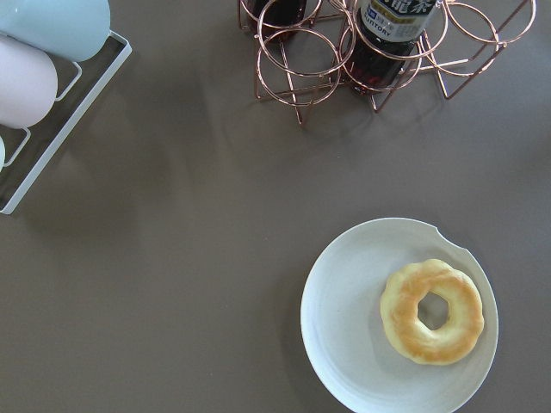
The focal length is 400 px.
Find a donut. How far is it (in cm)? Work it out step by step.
Position in the image: (442, 346)
Edges: (421, 263), (443, 364)
Apparent size = sqrt((443 - 421)^2 + (364 - 263)^2) = 103 px
Physical size: about 10.0 cm
Depth = focal length * physical size / apparent size = 400 * 10.0 / 103 = 38.8 cm
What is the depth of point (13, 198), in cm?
40.5
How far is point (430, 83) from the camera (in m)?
0.47
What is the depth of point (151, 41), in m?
0.46
